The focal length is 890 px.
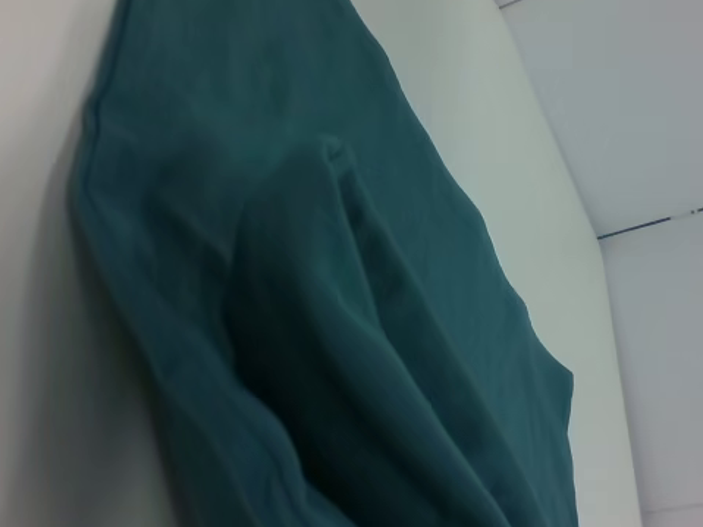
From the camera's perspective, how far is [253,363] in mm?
267

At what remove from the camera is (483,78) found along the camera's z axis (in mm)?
760

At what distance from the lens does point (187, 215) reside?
0.28 m

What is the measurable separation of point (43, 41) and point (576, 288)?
73.9cm

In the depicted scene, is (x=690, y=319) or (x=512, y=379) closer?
(x=512, y=379)

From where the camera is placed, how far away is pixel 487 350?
1.821 ft

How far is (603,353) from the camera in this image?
967mm

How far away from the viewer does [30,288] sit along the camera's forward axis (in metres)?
0.22

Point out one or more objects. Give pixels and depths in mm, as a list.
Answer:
- shirt (352, 370): 253 mm

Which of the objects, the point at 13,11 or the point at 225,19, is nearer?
the point at 13,11

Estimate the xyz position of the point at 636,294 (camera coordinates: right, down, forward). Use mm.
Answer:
(342, 37, 1089)

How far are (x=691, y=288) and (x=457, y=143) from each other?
54.9cm

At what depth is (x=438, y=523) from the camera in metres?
0.26

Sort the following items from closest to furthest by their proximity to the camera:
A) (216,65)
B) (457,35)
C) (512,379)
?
(216,65)
(512,379)
(457,35)

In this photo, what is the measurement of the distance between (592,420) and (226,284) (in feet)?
2.01

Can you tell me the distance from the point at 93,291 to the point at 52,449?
0.154 feet

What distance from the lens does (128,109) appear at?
0.27 meters

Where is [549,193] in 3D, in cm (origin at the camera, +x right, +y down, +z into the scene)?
(20.0, -7.1, 91.4)
